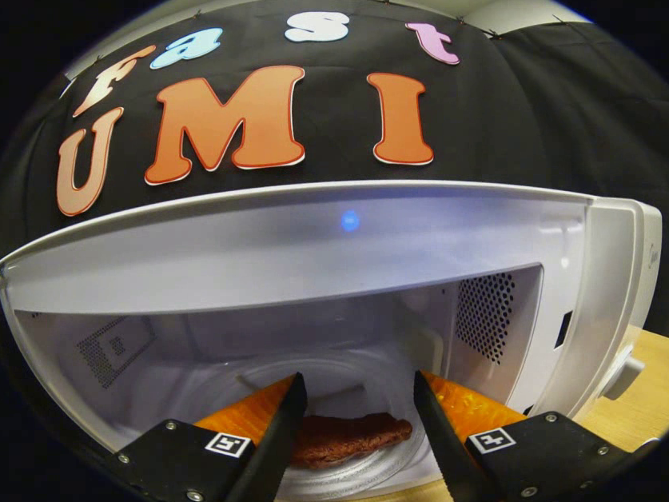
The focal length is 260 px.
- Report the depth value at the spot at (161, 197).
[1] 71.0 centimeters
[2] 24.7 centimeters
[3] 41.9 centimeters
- [3] 41.9 centimeters
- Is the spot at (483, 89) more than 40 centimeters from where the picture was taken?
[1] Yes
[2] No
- [1] Yes
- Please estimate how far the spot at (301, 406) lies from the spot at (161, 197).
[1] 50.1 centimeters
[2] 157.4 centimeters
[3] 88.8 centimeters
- [1] 50.1 centimeters
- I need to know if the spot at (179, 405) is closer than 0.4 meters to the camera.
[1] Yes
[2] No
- [1] Yes
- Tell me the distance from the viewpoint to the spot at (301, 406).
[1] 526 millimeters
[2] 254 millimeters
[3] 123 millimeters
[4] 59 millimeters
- [3] 123 millimeters
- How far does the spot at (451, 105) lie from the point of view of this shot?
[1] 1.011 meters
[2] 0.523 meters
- [2] 0.523 meters
